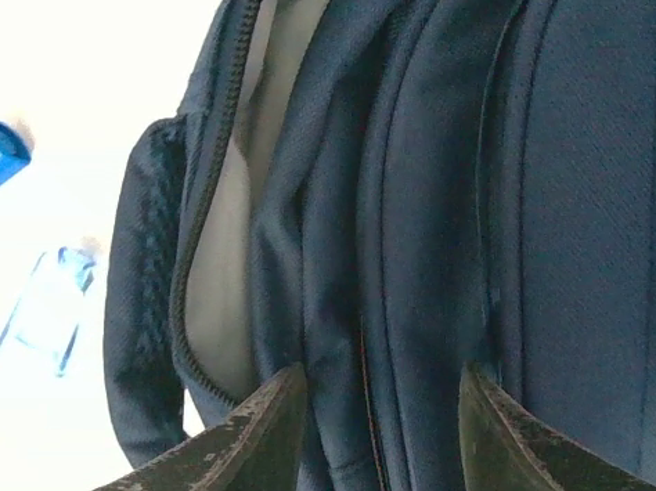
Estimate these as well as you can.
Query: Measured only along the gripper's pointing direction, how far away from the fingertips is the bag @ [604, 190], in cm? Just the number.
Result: 2.9
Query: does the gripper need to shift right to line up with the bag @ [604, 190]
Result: yes
